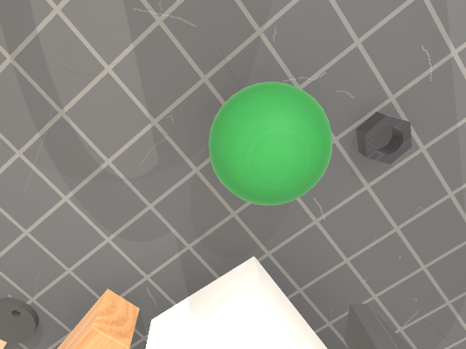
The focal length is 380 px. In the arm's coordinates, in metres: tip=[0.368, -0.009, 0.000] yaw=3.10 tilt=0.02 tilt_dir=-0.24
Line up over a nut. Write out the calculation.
Nut: pixel (394, 144)
Going straight down, the gripper lands at: (176, 231)
Error right in the image ≈ 0.081 m
Error up in the image ≈ 0.039 m
Image right, in the arm's axes = (cos(yaw), sin(yaw)) = (cos(3.10), sin(3.10)) = (-0.999, 0.042)
Image up, in the arm's axes = (-sin(yaw), cos(yaw)) = (-0.042, -0.999)
Move = error right × image right + error up × image up = 0.081 × (-0.999, 0.042) + 0.039 × (-0.042, -0.999) = (-0.083, -0.036) m
Goal = tip + move = (0.368, -0.009) + (-0.083, -0.036) = (0.285, -0.045) m
Length of the move = √((-0.083)² + (-0.036)²) = 0.090 m
Lined up already (within 0.02 m)? 0.090 ≥ 0.02, so no
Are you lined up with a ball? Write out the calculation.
Ball: pixel (270, 143)
Going straight down, the gripper lands at: (176, 231)
Error right in the image ≈ 0.029 m
Error up in the image ≈ 0.047 m
Image right, in the arm's axes = (cos(yaw), sin(yaw)) = (cos(3.10), sin(3.10)) = (-0.999, 0.042)
Image up, in the arm's axes = (-sin(yaw), cos(yaw)) = (-0.042, -0.999)
Move = error right × image right + error up × image up = 0.029 × (-0.999, 0.042) + 0.047 × (-0.042, -0.999) = (-0.031, -0.046) m
Goal = tip + move = (0.368, -0.009) + (-0.031, -0.046) = (0.337, -0.055) m
Length of the move = √((-0.031)² + (-0.046)²) = 0.055 m
Lined up (within 0.02 m)? 0.055 ≥ 0.02, so no
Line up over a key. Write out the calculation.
Key: pixel (9, 324)
Going straight down, the gripper lands at: (176, 231)
Error right in the image ≈ -0.078 m
Error up in the image ≈ -0.046 m
Image right, in the arm's axes = (cos(yaw), sin(yaw)) = (cos(3.10), sin(3.10)) = (-0.999, 0.042)
Image up, in the arm's axes = (-sin(yaw), cos(yaw)) = (-0.042, -0.999)
Move = error right × image right + error up × image up = -0.078 × (-0.999, 0.042) + (-0.046) × (-0.042, -0.999) = (0.080, 0.043) m
Goal = tip + move = (0.368, -0.009) + (0.080, 0.043) = (0.448, 0.034) m
Length of the move = √(0.080² + 0.043²) = 0.091 m
Lined up already (within 0.02 m)? 0.091 ≥ 0.02, so no
